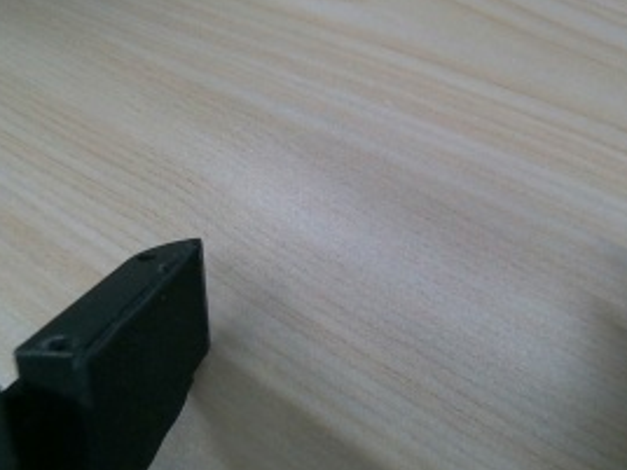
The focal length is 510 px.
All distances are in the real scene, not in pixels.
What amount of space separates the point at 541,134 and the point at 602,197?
0.022 metres

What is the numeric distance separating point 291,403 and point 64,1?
13.8 cm

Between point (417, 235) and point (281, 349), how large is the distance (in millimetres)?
38

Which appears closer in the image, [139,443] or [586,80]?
[139,443]

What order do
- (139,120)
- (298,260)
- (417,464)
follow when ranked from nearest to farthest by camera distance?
(417,464)
(298,260)
(139,120)

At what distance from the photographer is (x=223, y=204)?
0.398 feet

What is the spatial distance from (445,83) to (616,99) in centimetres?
4.5

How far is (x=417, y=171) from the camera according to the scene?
12.0 centimetres

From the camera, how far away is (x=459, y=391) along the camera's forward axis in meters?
0.096

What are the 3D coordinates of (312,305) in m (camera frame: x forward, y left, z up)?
(0.108, 0.000, -0.015)

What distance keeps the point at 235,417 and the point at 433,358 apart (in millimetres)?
40

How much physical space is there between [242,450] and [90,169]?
0.252ft

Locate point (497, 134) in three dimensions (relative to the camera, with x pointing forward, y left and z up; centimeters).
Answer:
(12.2, -4.6, 2.5)

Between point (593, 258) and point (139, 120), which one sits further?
point (139, 120)

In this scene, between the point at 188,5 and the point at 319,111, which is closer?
the point at 319,111

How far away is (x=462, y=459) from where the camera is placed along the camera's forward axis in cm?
9.1

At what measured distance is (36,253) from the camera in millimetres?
121

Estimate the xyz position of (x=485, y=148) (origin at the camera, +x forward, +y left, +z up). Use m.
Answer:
(0.121, -0.042, 0.021)

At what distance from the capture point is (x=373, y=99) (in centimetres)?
13.1

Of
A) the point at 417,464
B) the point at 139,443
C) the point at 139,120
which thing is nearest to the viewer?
the point at 139,443

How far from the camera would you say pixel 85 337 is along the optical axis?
59 millimetres

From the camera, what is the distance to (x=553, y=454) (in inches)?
3.52

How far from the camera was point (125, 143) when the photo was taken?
13.2cm
